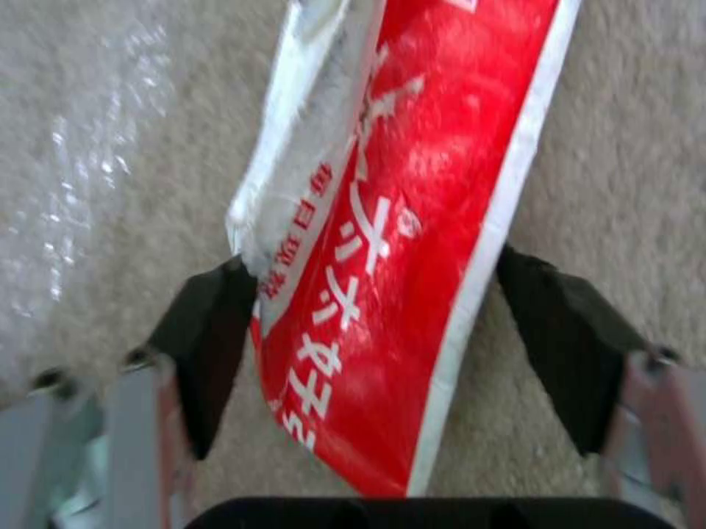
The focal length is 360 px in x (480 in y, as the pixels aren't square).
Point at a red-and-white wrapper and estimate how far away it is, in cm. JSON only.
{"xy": [376, 280], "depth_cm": 11.9}
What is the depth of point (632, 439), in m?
0.072
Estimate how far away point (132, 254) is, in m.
0.160
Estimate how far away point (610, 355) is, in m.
0.076
